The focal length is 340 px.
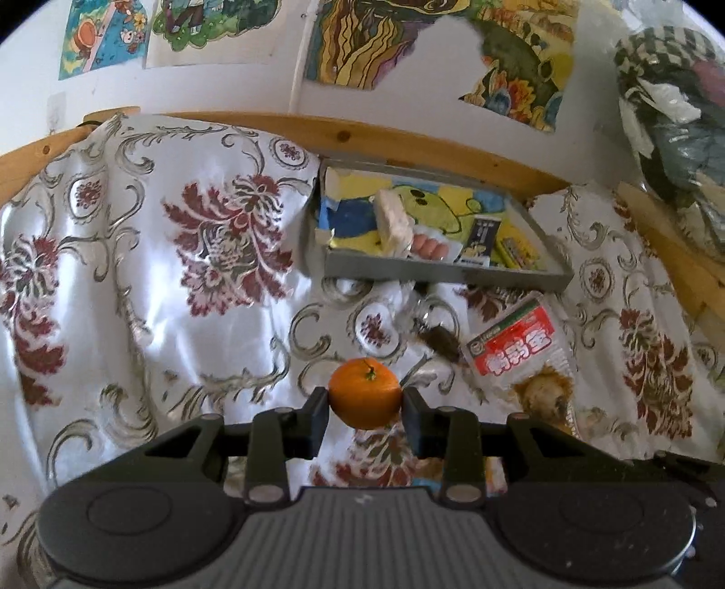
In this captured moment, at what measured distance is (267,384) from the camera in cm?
27.5

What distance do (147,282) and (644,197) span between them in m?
0.910

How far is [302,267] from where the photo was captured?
14.81 inches

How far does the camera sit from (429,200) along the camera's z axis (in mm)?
532

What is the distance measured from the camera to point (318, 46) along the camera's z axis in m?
0.441

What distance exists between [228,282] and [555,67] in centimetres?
74.8

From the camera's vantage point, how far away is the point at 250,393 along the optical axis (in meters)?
0.260

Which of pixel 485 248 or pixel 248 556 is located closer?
pixel 248 556

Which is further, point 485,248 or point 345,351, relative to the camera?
point 485,248

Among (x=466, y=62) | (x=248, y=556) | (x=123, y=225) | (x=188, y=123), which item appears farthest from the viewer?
(x=466, y=62)

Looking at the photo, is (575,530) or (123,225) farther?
(123,225)

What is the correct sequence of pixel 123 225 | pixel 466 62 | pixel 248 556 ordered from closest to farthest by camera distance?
pixel 248 556, pixel 123 225, pixel 466 62

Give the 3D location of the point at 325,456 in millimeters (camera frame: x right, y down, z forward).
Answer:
(-32, 112, 248)

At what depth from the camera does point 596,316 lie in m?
0.405

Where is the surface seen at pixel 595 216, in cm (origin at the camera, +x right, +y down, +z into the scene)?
(39.6, -17.1, 46.4)

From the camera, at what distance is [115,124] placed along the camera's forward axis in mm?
286

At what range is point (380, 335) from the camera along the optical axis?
1.102 ft

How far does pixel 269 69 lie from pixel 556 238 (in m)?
0.568

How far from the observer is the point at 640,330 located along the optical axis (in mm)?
346

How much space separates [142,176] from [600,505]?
1.325 feet

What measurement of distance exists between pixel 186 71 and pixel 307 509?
675 mm

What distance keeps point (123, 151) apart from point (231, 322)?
0.784 ft

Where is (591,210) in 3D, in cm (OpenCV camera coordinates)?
(39.5, -18.3, 47.2)
